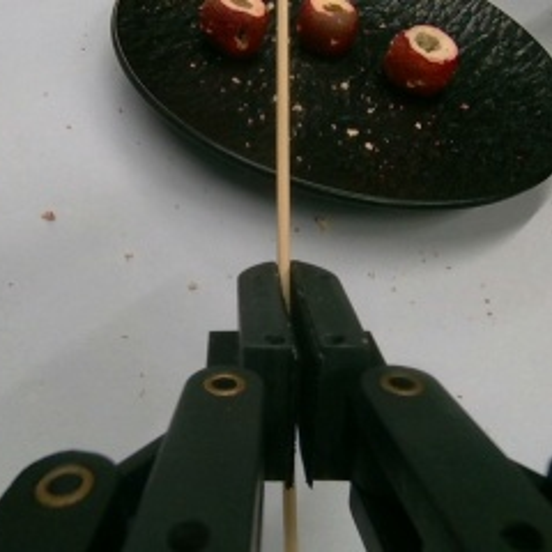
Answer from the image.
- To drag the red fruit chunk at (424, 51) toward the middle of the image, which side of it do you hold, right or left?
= left
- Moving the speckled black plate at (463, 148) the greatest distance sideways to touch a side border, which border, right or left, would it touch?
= left
